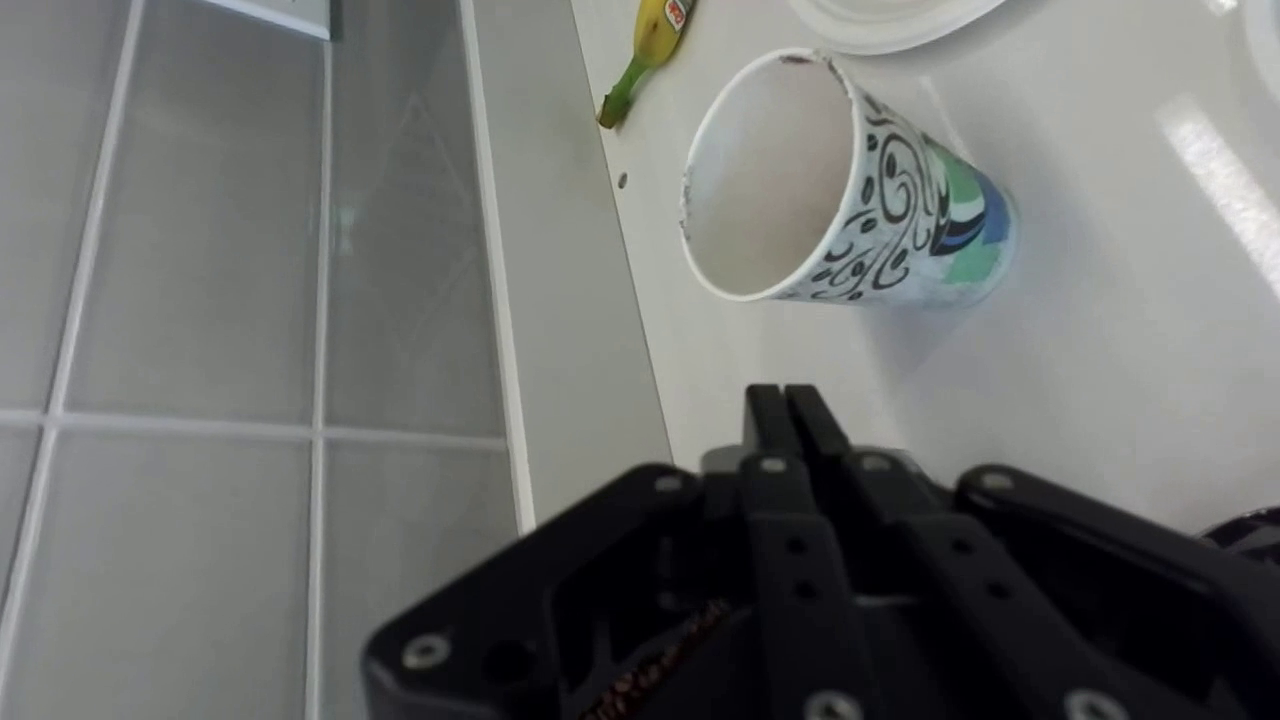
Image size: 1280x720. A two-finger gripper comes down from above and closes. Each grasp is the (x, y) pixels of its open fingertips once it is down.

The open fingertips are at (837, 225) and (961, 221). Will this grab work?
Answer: Yes

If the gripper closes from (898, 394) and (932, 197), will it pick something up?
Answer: No

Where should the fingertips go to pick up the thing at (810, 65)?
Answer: [[852, 327], [896, 60]]

